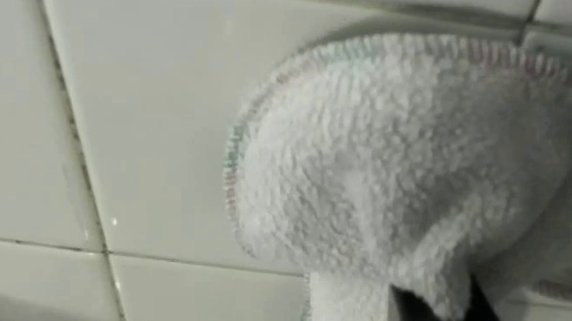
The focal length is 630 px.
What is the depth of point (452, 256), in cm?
14.1
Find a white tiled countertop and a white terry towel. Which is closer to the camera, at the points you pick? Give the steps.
White tiled countertop: at (180, 87), depth: about 16.3 cm
White terry towel: at (401, 157), depth: about 13.8 cm
Compare the depths: 13.8 < 16.3
Closer: white terry towel
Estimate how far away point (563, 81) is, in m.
0.136
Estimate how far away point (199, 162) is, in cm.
18.4
